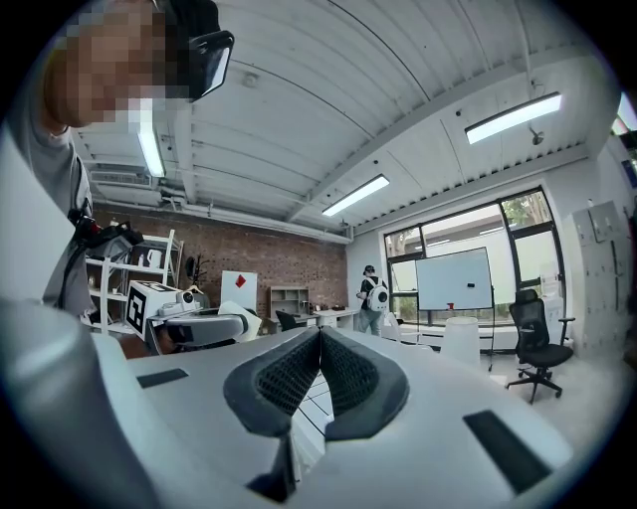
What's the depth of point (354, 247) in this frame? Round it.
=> The camera is separated from point (354, 247) by 4.2 metres.
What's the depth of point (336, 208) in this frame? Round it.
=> The camera is separated from point (336, 208) by 2.3 metres.
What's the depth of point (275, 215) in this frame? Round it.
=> The camera is separated from point (275, 215) by 3.3 metres.
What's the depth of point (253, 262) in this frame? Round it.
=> The camera is separated from point (253, 262) by 2.8 metres.
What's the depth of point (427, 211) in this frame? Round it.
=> The camera is separated from point (427, 211) by 2.6 metres.
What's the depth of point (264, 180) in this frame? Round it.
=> The camera is separated from point (264, 180) by 2.2 metres.
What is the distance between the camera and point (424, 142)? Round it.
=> The distance from the camera to point (424, 142) is 1.4 metres.
